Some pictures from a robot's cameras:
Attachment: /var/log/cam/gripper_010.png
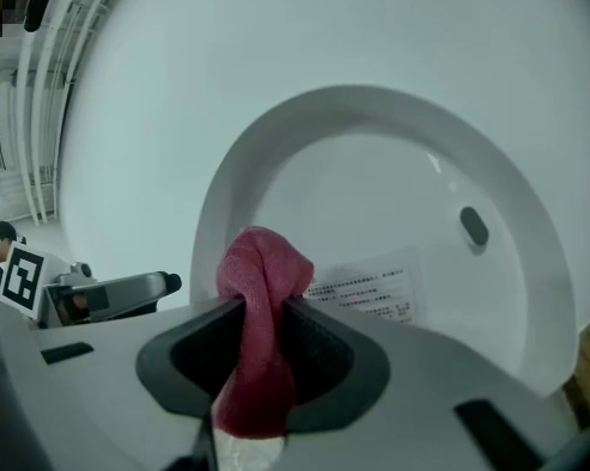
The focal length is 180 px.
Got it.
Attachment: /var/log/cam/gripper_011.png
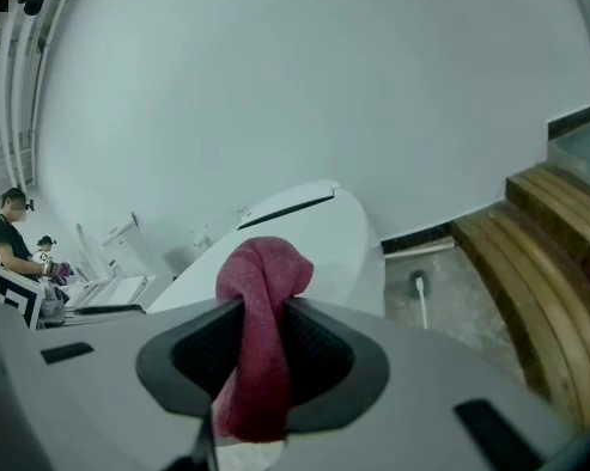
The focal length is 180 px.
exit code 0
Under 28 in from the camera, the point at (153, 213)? no
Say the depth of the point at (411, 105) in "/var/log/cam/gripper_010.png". Roughly 4.6 in from the viewpoint.
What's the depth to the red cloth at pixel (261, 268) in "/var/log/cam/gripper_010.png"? Close to 4.5 in.
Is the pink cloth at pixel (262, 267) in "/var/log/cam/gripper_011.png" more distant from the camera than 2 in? yes
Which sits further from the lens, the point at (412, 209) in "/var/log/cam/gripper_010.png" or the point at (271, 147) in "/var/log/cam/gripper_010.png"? The point at (271, 147) in "/var/log/cam/gripper_010.png" is more distant.
